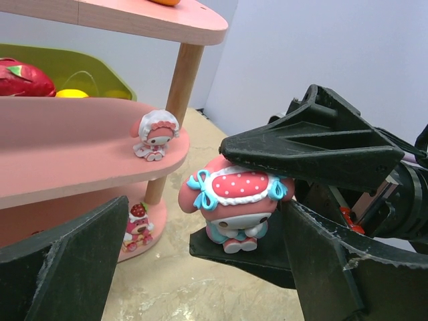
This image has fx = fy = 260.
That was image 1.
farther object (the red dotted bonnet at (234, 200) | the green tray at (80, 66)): the green tray
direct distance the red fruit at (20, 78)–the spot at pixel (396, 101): 75.5 cm
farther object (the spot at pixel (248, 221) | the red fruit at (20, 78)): the red fruit at (20, 78)
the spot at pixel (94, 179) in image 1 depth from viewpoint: 26.6 cm
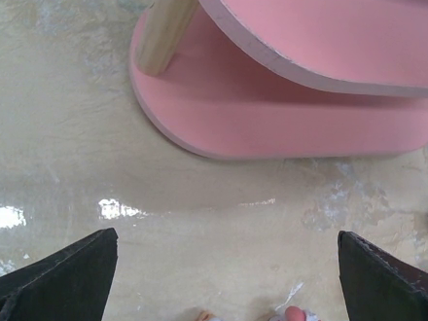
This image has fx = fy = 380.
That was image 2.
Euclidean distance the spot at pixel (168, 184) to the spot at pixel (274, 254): 12.6 cm
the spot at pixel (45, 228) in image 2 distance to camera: 31.1 cm
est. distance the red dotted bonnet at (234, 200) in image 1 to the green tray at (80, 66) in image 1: 61.9 cm
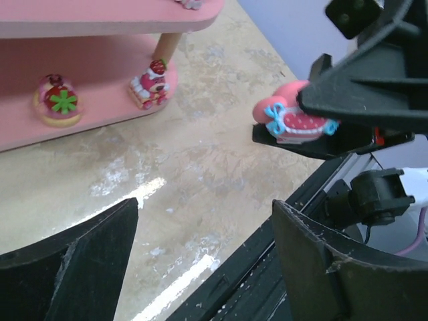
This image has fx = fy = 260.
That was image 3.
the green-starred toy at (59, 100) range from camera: 28.2 cm
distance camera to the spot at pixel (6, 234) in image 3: 27.6 cm
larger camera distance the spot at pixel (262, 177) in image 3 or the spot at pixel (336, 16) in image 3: the spot at pixel (262, 177) in image 3
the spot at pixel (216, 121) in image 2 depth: 35.5 cm
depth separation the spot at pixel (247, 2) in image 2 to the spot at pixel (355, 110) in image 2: 22.6 cm
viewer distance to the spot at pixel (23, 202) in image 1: 23.2 cm
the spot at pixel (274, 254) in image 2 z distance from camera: 37.1 cm
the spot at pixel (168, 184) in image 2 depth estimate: 35.3 cm
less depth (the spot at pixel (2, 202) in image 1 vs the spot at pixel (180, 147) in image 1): the spot at pixel (2, 202) in image 1
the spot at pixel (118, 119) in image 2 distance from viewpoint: 35.2 cm
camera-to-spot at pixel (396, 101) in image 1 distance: 56.1 cm
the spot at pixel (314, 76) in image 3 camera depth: 24.3 cm
